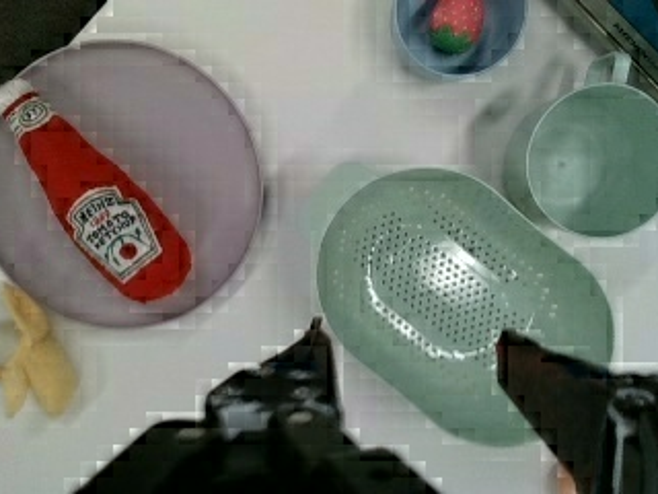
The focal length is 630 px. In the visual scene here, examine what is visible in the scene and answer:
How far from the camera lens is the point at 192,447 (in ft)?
0.32

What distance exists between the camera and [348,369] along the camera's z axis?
1.901 ft

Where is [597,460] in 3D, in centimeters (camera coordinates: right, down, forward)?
(5.4, 4.3, 13.3)

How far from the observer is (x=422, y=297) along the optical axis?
55.9 centimetres

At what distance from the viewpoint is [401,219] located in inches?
21.81

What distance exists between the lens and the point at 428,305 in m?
0.56

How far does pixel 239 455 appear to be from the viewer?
10.7 cm

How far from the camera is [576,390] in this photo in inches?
5.64

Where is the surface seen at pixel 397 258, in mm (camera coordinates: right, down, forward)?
(60, 10, 557)

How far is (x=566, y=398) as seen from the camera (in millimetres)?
149

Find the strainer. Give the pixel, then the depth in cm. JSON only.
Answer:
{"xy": [455, 299], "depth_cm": 56.0}
